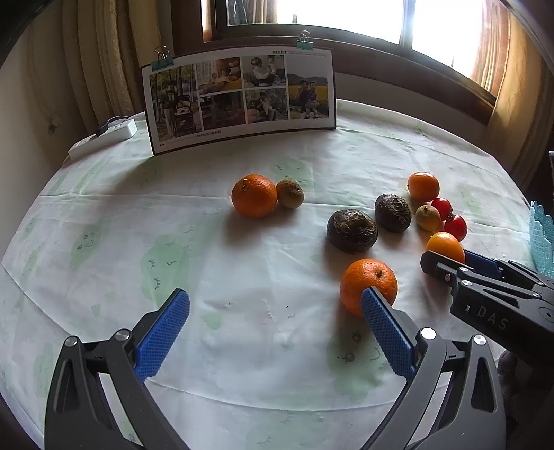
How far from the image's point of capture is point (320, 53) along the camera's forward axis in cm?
24.2

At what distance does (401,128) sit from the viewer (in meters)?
0.348

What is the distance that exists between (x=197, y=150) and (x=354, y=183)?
0.210 m

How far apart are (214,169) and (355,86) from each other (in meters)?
0.605

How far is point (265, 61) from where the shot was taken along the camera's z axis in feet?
0.775

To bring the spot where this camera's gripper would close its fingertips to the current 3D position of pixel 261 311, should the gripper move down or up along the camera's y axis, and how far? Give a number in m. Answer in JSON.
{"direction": "down", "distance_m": 0.020}

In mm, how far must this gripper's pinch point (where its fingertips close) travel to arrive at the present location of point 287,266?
29

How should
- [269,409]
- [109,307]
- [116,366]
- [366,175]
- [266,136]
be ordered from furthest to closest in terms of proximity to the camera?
[266,136] > [366,175] > [109,307] > [269,409] > [116,366]

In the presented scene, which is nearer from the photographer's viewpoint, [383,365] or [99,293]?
[383,365]

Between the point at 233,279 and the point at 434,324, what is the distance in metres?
0.162

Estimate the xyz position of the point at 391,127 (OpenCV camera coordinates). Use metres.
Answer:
(0.232, -0.203, 0.345)

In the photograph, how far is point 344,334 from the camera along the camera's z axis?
12.3cm

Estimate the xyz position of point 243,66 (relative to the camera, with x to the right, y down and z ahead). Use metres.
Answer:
(-0.044, -0.227, 0.234)

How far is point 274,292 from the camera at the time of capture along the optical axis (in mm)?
144

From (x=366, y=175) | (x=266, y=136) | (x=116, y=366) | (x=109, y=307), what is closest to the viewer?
(x=116, y=366)

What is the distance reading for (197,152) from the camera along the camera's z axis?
266 mm

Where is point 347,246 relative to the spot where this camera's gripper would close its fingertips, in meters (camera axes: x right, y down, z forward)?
(0.055, -0.021, 0.026)

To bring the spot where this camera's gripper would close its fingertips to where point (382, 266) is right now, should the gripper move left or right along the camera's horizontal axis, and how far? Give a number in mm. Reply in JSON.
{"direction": "right", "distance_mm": 69}

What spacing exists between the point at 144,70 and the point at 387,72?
2.292 feet

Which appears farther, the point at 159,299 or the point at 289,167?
the point at 289,167

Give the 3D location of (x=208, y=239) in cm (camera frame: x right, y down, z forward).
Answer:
(-5.5, 0.9, 17.2)

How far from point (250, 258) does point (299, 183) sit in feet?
0.339

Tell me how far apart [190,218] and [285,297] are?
113mm

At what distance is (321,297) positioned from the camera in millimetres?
141

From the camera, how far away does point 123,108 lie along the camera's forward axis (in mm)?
464

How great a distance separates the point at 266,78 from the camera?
9.89 inches

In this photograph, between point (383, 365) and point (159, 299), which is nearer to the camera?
point (383, 365)
